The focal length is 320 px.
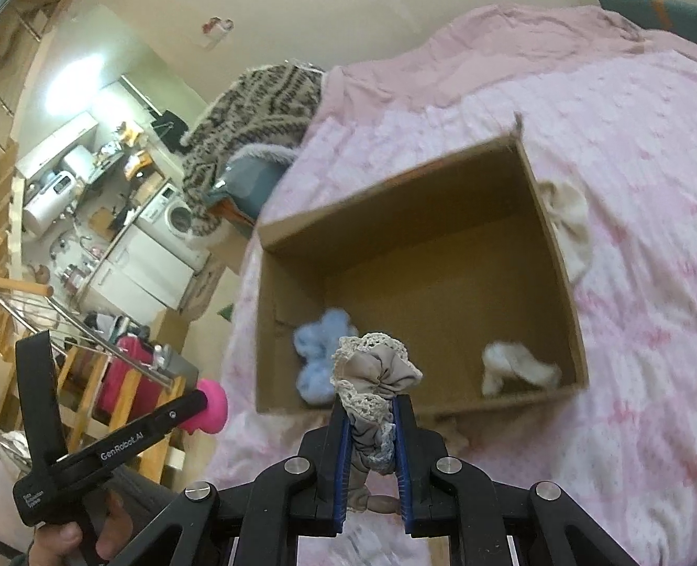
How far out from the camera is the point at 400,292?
0.346 m

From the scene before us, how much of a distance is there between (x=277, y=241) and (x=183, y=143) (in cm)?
111.9

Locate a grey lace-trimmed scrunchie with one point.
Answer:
(373, 373)

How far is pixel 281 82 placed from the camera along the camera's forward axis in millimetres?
918

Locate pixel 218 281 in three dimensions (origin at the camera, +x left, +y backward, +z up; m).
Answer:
(0.999, -2.343, 0.034)

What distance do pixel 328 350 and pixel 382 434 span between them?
8.96 inches

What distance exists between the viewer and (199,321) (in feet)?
6.887

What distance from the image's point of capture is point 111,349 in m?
1.185

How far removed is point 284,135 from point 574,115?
2.217 feet

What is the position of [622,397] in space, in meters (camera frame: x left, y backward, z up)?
(-0.209, -0.168, -0.081)

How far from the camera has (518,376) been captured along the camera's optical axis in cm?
22.0

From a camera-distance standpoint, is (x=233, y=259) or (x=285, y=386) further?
(x=233, y=259)

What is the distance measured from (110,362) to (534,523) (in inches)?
82.92

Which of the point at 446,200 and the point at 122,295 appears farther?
the point at 122,295

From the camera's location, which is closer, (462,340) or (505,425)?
(505,425)

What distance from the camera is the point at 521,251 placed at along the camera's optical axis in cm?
27.4

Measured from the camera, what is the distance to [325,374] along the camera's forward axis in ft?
1.045

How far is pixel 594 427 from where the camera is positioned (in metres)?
0.168
